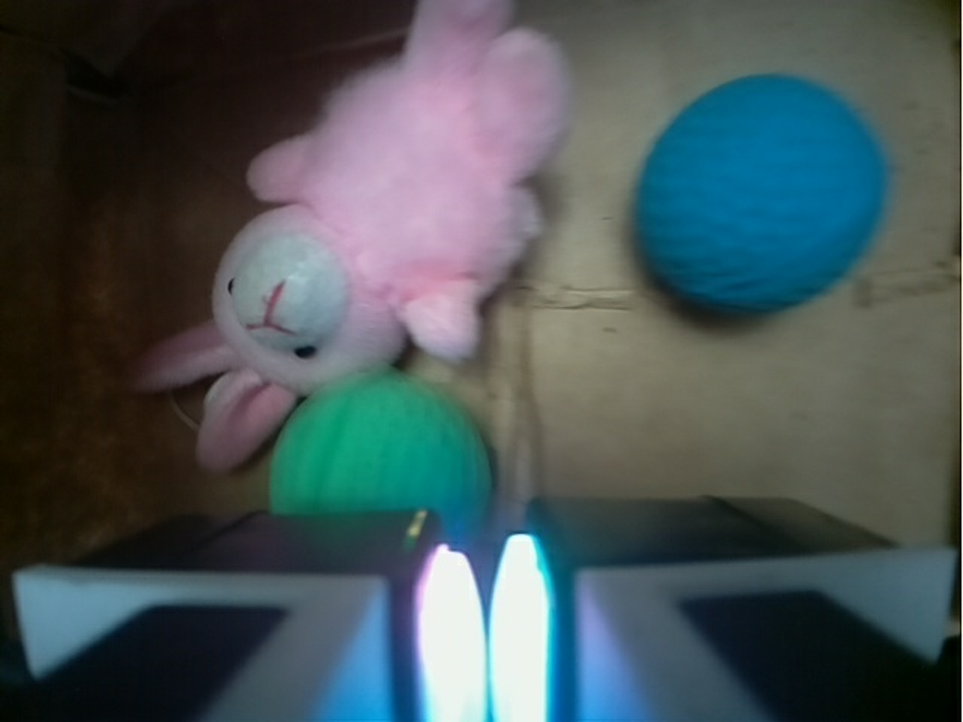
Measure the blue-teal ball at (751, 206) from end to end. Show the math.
Actual size ≈ 3.9 cm
Edges: (676, 292), (843, 103)
Size in the image = √((843 − 676)² + (292 − 103)²) = 252 px
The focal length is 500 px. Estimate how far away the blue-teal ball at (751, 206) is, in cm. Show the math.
Depth = focal length × actual size ÷ size in the image = 500 × 3.9 ÷ 252 = 7.7 cm
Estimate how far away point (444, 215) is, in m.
0.080
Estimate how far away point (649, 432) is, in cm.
11.0
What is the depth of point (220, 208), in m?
0.116
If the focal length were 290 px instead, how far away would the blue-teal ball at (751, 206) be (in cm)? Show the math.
Depth = focal length × actual size ÷ size in the image = 290 × 3.9 ÷ 252 = 4.5 cm
